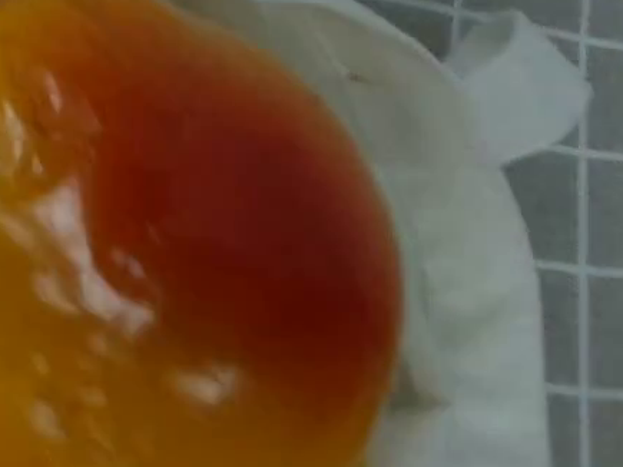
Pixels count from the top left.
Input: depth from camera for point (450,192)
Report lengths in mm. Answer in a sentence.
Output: Point (450,192) lies at roughly 281 millimetres from the camera.
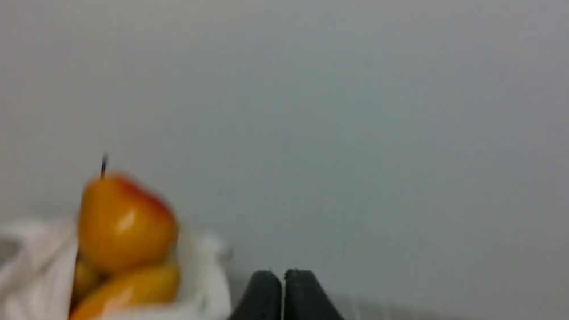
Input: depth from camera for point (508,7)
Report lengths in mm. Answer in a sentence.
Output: Point (508,7) lies at roughly 542 millimetres from the camera.
